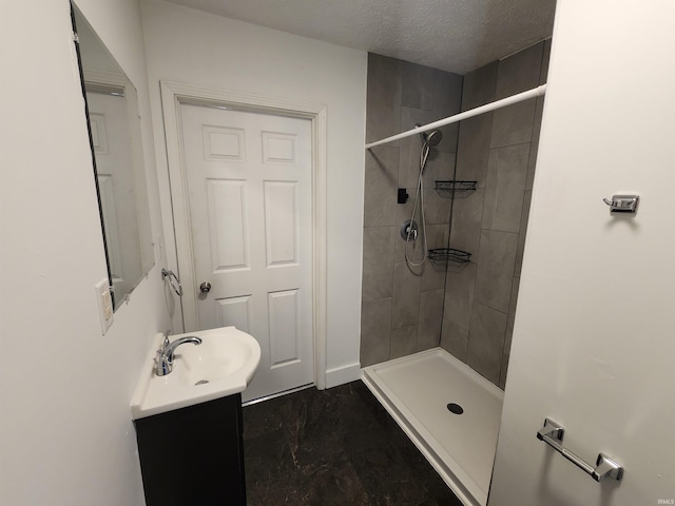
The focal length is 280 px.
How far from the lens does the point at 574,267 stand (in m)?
0.73

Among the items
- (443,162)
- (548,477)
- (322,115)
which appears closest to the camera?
(548,477)

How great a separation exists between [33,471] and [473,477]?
1.73 meters

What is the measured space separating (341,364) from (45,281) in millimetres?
1942

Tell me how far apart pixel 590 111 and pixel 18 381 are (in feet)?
4.00

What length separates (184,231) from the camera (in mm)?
1571

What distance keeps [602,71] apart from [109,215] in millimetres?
1305

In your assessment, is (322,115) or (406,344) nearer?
(322,115)

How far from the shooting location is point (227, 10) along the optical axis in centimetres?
140

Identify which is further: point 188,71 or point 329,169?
point 329,169

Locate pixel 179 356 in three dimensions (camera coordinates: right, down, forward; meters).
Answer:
(-0.73, 0.48, 1.29)

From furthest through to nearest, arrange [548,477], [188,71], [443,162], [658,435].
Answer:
[443,162] → [188,71] → [548,477] → [658,435]

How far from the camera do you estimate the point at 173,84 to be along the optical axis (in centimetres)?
142

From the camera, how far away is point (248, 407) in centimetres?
193

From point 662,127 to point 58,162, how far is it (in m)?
1.20

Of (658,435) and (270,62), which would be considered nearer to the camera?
(658,435)

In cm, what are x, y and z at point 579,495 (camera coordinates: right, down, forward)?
(67, 67, 77)

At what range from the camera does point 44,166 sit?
48 cm

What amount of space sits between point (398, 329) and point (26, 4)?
234cm

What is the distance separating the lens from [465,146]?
213cm

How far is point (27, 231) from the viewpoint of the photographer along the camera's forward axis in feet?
1.39

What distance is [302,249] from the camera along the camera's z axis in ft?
6.38

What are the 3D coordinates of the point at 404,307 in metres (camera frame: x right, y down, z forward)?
(0.55, 0.44, 2.28)
